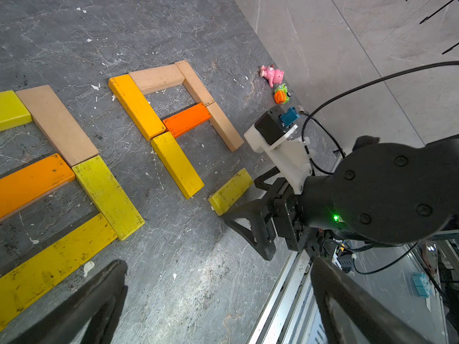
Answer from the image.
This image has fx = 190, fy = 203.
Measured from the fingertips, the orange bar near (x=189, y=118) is 0.25 m away.
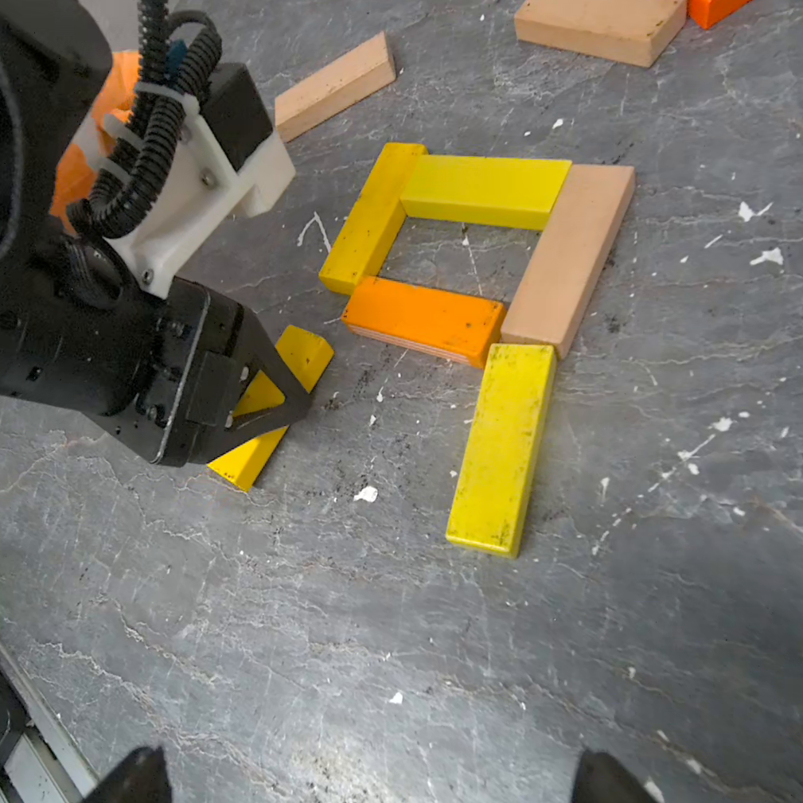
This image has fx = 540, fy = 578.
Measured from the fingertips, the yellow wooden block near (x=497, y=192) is 0.27 m away.
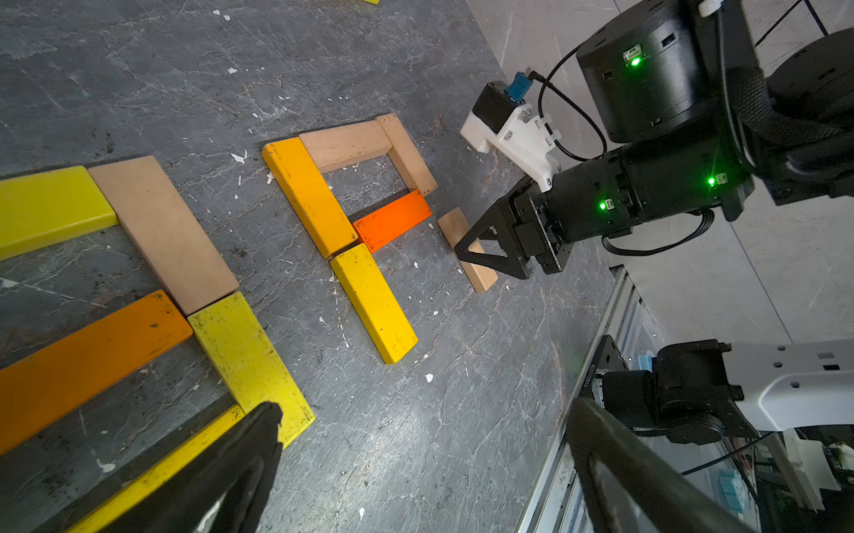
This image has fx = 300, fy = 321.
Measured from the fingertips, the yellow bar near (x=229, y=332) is 0.14 m away.
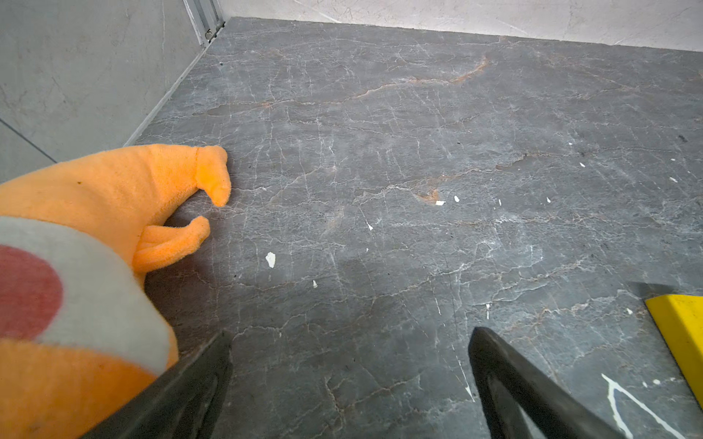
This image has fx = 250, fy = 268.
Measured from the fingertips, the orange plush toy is 0.09 m away.
